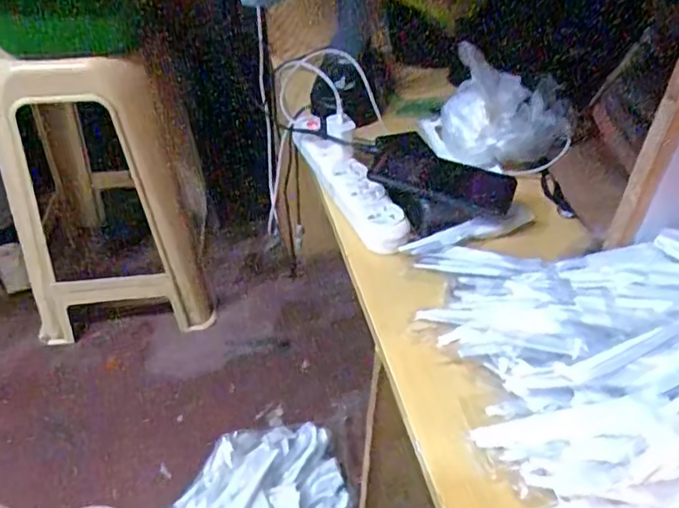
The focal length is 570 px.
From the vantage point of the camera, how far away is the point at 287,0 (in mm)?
805

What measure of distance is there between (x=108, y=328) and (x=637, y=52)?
1.088 metres

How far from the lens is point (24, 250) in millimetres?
1265

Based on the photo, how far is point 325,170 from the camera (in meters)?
0.711

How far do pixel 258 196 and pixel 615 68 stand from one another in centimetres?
75.2

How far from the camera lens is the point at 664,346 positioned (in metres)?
0.422

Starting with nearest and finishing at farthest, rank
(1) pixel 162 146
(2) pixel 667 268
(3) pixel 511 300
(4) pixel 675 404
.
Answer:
(4) pixel 675 404 → (2) pixel 667 268 → (3) pixel 511 300 → (1) pixel 162 146

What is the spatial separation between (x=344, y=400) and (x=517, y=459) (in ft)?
2.411

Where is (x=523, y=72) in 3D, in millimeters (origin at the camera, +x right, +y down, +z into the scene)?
(229, -226, 714)

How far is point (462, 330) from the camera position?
0.525m

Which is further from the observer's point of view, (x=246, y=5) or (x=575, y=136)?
(x=246, y=5)

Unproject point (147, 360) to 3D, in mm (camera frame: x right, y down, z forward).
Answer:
(-410, 227, 1230)

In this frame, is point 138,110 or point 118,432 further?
point 118,432

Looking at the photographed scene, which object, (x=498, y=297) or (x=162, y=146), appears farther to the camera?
(x=162, y=146)

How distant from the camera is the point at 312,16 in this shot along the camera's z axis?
0.865 m

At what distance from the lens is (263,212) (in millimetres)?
1233

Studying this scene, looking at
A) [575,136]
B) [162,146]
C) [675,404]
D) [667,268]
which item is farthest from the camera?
[162,146]

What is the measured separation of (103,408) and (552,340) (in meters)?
1.035

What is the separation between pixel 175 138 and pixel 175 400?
0.538 meters

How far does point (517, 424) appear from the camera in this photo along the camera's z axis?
44.7cm

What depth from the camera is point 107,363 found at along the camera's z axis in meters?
1.239

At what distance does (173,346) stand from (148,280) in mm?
165

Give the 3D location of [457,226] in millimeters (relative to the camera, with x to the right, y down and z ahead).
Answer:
(128, -30, 624)
